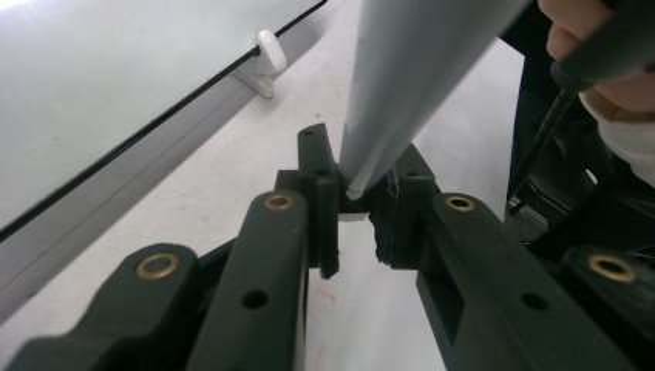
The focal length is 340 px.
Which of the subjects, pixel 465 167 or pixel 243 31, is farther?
pixel 465 167

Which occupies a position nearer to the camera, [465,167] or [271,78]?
[271,78]

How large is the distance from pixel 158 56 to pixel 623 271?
0.528 feet

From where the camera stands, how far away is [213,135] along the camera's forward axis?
18.2cm

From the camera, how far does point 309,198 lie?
0.088 m

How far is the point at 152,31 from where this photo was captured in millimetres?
135

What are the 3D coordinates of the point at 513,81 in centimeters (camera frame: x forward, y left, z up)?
(37.4, -20.9, 11.8)

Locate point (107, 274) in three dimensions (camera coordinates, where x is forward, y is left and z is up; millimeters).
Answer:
(130, 86, -35)

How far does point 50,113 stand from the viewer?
0.353 ft

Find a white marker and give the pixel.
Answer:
(402,85)

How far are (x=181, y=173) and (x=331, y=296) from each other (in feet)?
0.308

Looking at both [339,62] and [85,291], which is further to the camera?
[339,62]

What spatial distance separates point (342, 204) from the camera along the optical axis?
102 millimetres

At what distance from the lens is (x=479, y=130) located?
0.973 ft

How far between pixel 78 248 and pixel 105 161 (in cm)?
3.8

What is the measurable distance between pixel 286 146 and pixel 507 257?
15.2 cm

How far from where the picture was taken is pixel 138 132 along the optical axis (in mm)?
131

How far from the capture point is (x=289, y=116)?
21.1cm
